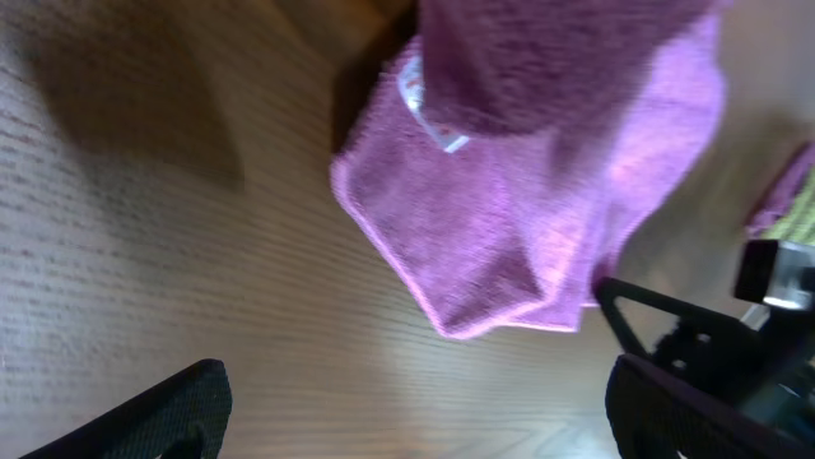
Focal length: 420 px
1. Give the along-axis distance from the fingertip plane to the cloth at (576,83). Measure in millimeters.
20 millimeters
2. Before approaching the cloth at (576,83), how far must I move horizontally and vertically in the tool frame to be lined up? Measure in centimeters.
Right by 3.6 centimeters; up by 6.2 centimeters
